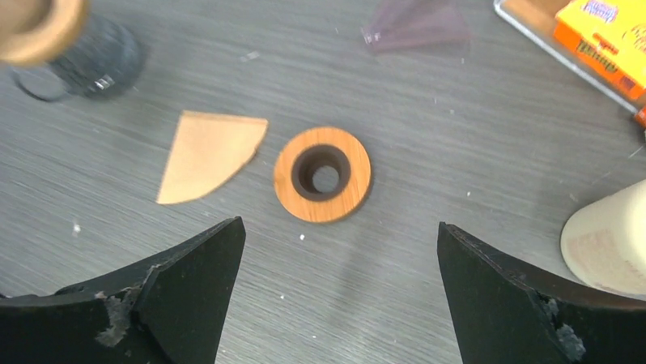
### the cream bottle at (631, 238) less than 10 cm from the end effector fingertips
(Y/N)
N.

